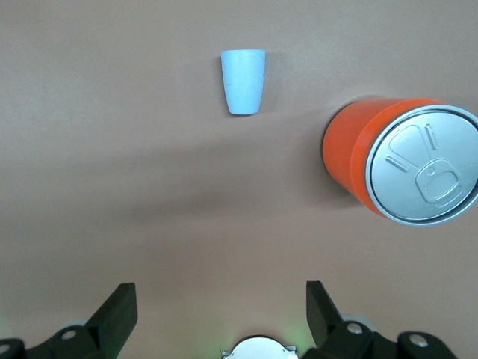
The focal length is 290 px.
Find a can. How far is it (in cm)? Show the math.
Location: (402, 153)
Opposite edges: (400, 99), (400, 222)
Apparent span = 222 - 99 = 123 px
Real span ≈ 17.1 cm
Depth = focal length * real span / apparent span = 290 * 17.1 / 123 = 40.3 cm
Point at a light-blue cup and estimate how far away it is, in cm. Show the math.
Location: (243, 65)
Opposite edges: (243, 49), (243, 114)
Apparent span = 114 - 49 = 65 px
Real span ≈ 11.0 cm
Depth = focal length * real span / apparent span = 290 * 11.0 / 65 = 49.1 cm
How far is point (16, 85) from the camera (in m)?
0.559
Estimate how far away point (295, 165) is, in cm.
59.3
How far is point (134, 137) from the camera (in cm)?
58.3
